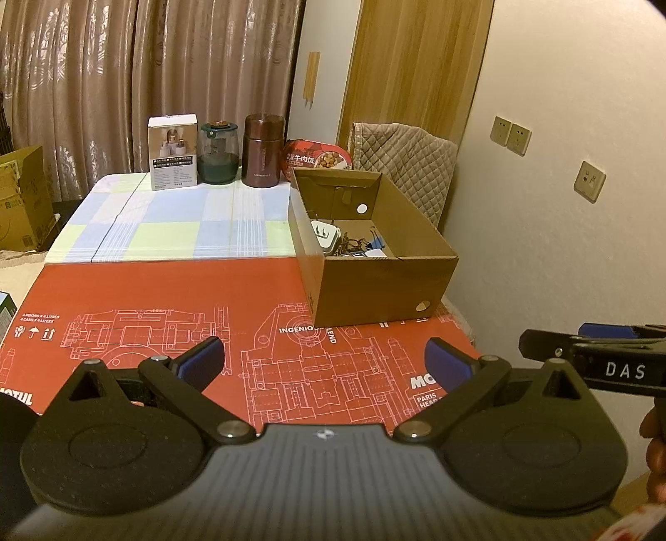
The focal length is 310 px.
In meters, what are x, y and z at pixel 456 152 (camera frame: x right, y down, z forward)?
(0.476, -0.407, 1.002)

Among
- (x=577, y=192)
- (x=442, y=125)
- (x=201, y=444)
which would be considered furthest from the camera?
(x=442, y=125)

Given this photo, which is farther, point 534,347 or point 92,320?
point 92,320

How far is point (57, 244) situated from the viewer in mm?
495

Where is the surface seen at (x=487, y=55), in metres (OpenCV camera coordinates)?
(0.588, -0.754, 0.821)

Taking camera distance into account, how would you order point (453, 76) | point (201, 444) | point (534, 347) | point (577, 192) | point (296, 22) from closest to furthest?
point (201, 444)
point (534, 347)
point (577, 192)
point (453, 76)
point (296, 22)

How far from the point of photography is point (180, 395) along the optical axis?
0.07 meters

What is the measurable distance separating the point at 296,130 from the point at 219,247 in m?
1.05

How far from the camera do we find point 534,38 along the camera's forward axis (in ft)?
2.00

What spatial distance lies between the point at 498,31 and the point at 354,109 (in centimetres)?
64.4

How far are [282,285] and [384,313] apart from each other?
17.9cm

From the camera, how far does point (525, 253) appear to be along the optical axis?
83.1 centimetres

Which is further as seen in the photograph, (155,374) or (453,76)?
(453,76)

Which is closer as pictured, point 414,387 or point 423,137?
point 414,387

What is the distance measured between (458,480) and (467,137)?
3.994ft

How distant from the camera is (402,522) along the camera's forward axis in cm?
3.5

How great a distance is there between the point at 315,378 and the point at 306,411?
5.3 cm

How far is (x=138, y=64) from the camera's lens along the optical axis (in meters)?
1.09

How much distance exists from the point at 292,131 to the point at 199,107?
0.54 meters

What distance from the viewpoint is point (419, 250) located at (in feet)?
1.80

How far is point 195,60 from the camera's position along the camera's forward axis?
126.2 cm

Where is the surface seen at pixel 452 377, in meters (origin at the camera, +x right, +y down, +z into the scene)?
(0.049, 0.043, 0.106)

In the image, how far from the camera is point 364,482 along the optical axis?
45mm
